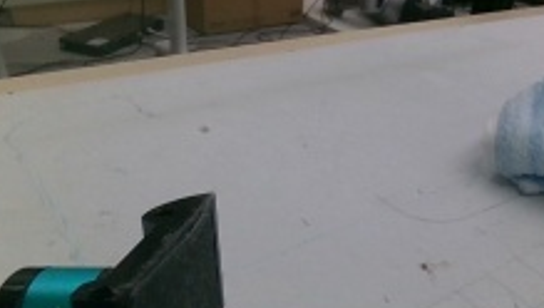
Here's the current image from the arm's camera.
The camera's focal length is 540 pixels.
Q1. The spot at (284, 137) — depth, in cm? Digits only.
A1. 31.3

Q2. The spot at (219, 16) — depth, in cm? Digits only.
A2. 246.7

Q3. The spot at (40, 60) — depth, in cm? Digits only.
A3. 213.8

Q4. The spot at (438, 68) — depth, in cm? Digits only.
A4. 42.6

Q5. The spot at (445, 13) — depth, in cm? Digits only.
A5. 237.8

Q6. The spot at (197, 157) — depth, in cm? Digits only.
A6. 29.1

